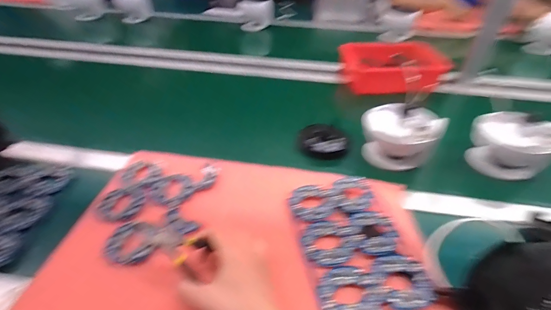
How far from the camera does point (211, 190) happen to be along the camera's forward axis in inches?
18.08

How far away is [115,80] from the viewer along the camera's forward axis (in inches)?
36.33

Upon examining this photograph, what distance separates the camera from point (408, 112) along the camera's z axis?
19.53 inches

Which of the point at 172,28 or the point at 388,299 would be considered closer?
the point at 388,299

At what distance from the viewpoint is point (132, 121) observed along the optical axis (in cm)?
112.1

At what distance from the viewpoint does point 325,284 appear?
33.8 centimetres

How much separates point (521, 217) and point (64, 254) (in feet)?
2.098

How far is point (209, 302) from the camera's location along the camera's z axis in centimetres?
29.4

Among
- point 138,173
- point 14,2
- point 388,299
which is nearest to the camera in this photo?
point 388,299

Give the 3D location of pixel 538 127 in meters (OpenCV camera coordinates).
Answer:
(0.456, -0.048, 0.492)

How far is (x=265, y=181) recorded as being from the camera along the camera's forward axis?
476 millimetres

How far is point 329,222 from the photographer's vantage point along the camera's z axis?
0.405 metres

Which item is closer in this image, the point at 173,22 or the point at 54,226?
the point at 54,226

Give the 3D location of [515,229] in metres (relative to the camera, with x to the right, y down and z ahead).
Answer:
(0.345, 0.106, 0.407)

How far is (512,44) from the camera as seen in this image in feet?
3.504

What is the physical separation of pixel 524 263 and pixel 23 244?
603mm

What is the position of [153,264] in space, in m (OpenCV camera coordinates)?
(-0.157, 0.141, 0.365)

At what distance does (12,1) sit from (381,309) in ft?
5.909

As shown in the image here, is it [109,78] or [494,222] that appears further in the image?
[109,78]

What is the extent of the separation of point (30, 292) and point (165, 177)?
8.33 inches

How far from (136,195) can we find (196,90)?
885 millimetres

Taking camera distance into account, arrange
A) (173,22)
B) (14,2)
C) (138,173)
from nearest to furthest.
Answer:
(138,173)
(173,22)
(14,2)

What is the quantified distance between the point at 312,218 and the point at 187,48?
108.0cm
